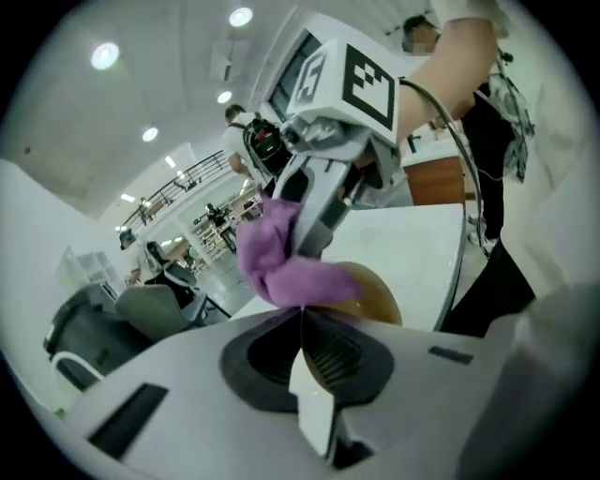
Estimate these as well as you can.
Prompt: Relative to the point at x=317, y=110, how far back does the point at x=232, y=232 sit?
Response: 3830 millimeters

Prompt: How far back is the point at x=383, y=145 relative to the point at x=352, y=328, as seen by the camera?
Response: 24 millimeters

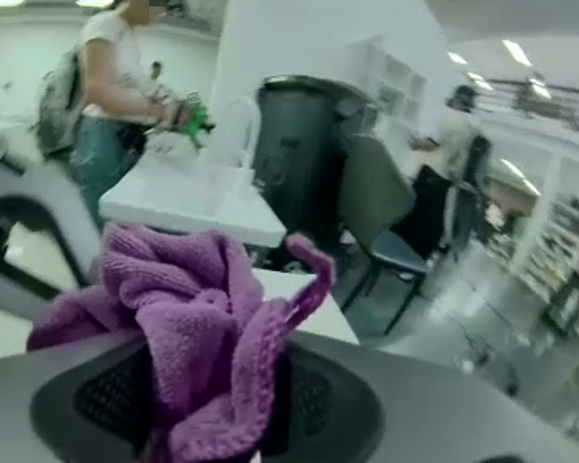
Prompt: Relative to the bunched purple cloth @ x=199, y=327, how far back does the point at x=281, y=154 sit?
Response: 1031 millimeters

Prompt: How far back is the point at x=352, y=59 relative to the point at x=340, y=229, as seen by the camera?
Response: 719 millimeters

